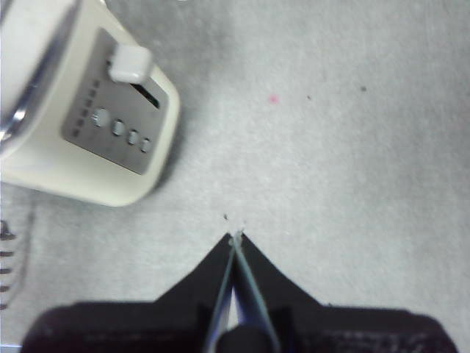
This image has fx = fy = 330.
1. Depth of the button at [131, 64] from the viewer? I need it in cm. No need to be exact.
Estimated at 23 centimetres.
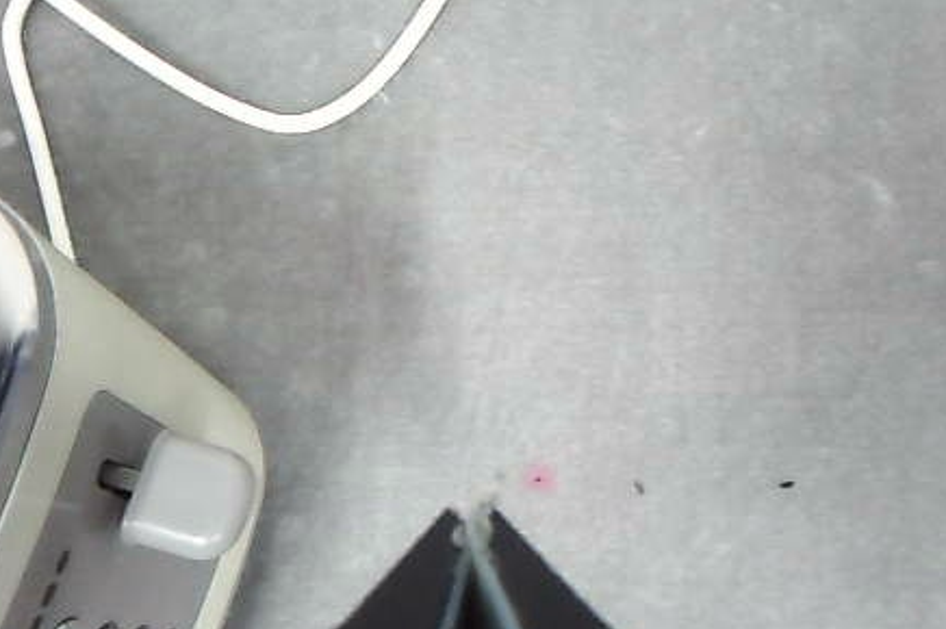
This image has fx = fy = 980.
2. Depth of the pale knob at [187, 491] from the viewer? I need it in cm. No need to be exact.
Estimated at 22 centimetres.
